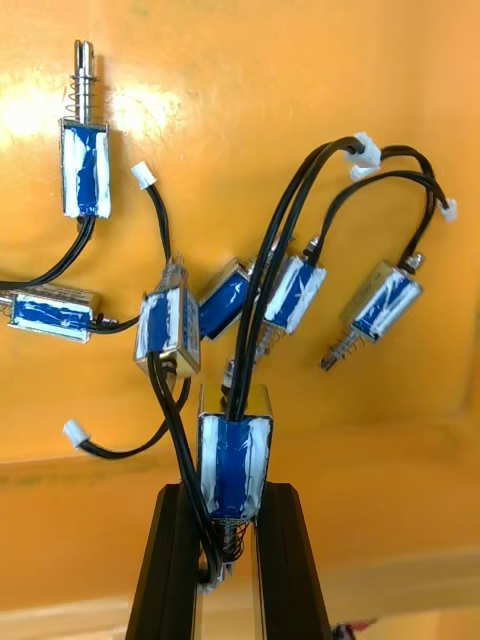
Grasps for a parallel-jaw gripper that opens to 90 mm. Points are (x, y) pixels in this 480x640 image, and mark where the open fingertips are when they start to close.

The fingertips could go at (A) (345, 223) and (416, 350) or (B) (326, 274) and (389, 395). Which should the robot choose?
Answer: A

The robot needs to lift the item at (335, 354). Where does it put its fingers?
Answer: [[333, 285], [398, 330]]

